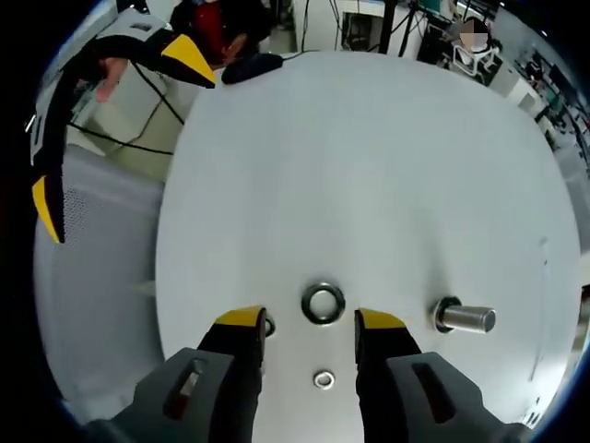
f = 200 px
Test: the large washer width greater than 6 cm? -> No.
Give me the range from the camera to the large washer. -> Looks like 14.7 cm.
